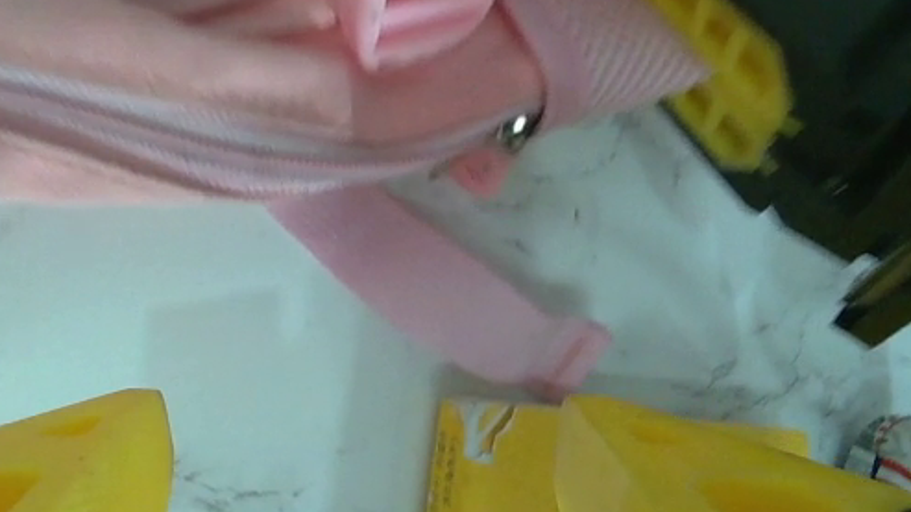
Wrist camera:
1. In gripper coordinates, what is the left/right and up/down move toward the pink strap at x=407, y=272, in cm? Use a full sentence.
The alignment correction needed for the pink strap at x=407, y=272 in the gripper's own frame is 1.0 centimeters right and 3.5 centimeters down.
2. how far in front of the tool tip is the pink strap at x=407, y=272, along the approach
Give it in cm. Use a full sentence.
Projected onto the approach axis, the distance from the fingertips to the pink strap at x=407, y=272 comes to 8.6 centimeters.
